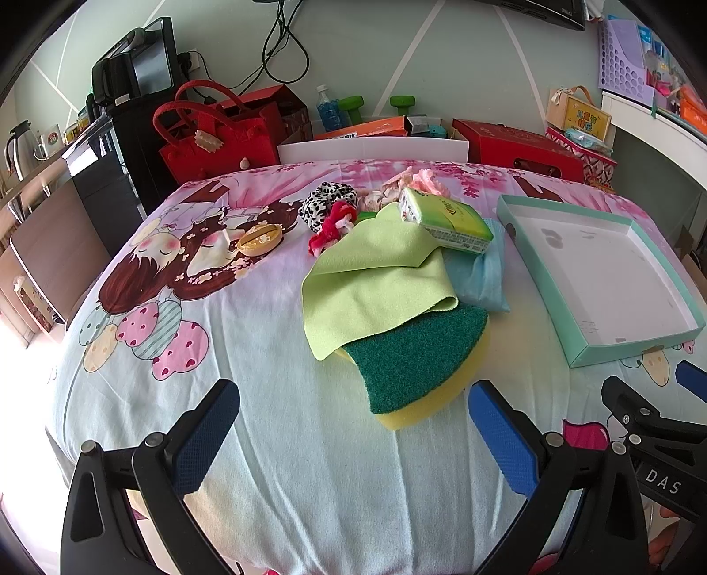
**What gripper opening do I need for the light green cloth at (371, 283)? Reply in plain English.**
Looks like 10.6 cm.

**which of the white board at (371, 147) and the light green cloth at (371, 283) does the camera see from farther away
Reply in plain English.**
The white board is deeper.

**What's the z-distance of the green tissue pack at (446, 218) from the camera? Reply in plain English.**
It's 17.1 cm away.

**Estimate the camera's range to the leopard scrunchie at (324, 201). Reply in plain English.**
25.6 cm.

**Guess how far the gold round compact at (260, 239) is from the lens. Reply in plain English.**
Estimated at 27.4 cm.

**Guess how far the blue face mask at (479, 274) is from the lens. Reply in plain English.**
It's roughly 18.7 cm from the lens.

